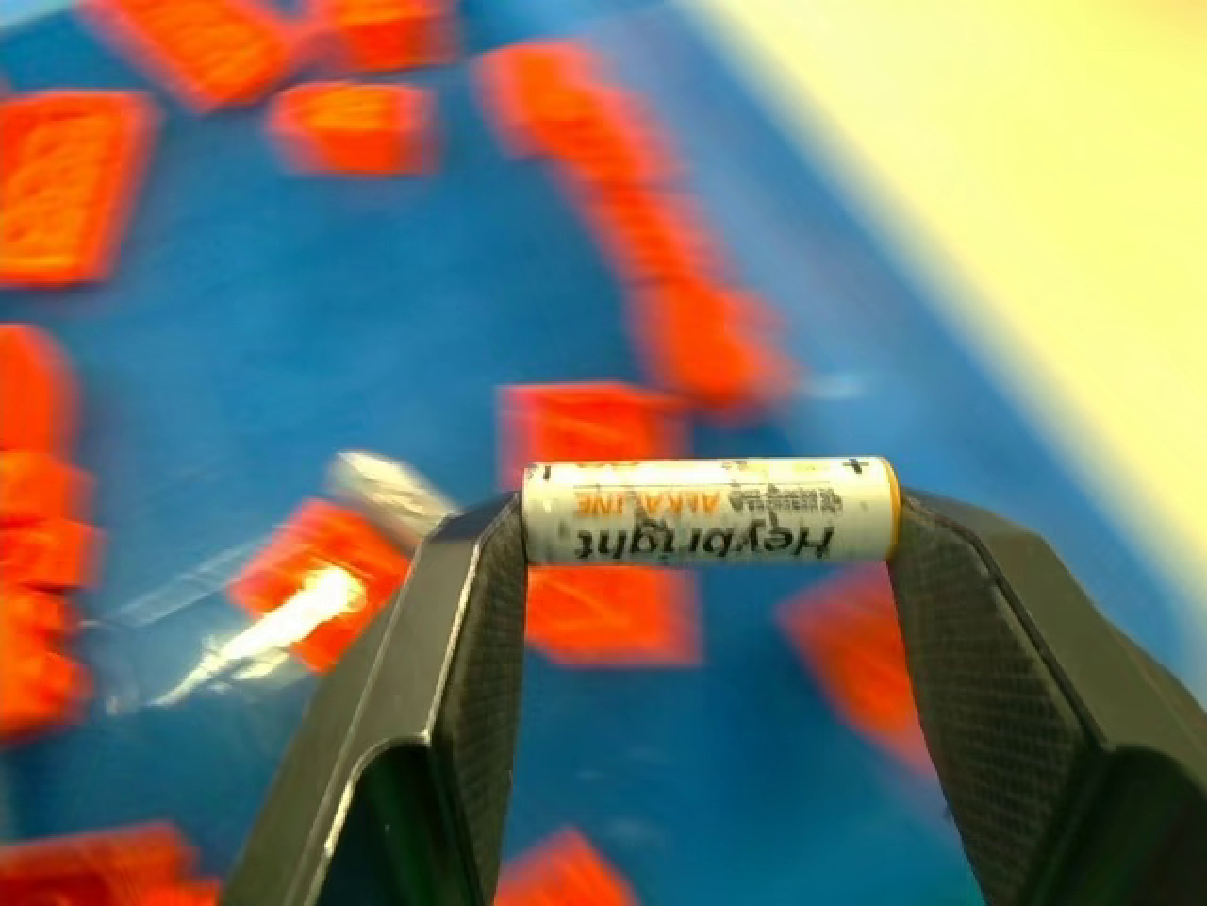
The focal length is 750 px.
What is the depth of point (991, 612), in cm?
7.0
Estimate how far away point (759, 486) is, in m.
0.09
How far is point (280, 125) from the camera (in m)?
0.22
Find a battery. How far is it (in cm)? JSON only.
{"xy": [708, 512], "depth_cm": 9.4}
